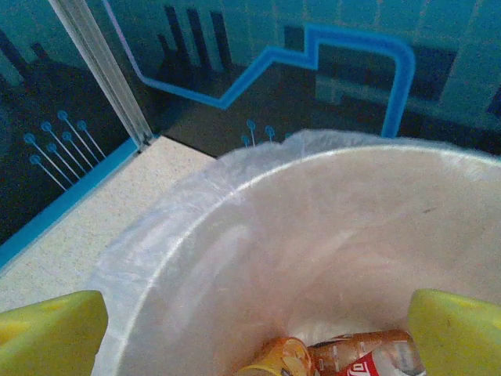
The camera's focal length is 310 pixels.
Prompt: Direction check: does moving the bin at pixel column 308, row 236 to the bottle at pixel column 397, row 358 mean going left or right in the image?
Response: Right.

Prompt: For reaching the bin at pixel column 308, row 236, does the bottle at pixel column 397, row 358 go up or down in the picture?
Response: Up.

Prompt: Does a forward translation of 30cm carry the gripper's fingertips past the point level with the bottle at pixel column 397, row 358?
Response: Yes.

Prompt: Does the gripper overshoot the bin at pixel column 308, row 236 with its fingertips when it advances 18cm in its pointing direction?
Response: Yes.

